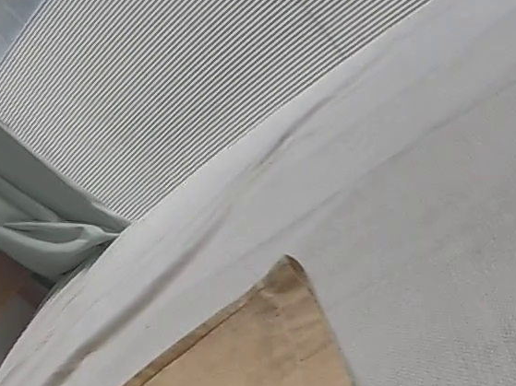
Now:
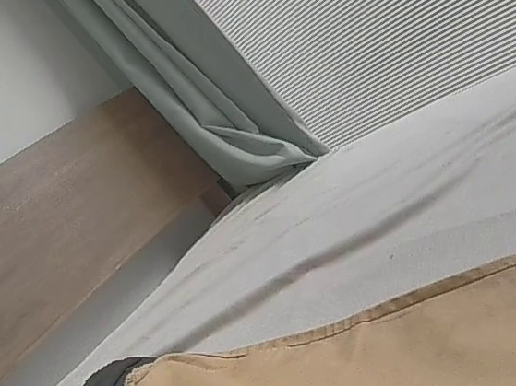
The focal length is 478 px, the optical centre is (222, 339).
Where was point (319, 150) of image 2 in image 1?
[120, 225]
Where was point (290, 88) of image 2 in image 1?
[81, 170]
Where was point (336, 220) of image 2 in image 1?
[117, 296]
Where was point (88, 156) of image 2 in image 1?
out of view
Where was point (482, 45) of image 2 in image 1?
[251, 91]
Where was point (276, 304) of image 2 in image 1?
out of view
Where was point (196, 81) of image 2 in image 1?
out of view
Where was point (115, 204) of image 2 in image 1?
out of view
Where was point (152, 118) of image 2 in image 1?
out of view
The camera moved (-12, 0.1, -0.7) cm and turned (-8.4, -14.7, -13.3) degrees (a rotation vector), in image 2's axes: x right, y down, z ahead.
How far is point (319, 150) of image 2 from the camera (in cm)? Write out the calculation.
Match in image 1: (120, 225)
Lens distortion: too large to triangulate
Estimated depth ~ 123.1 cm
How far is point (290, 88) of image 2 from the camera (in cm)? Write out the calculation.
Match in image 1: (81, 170)
Lens distortion: too large to triangulate
Estimated depth ~ 119.5 cm
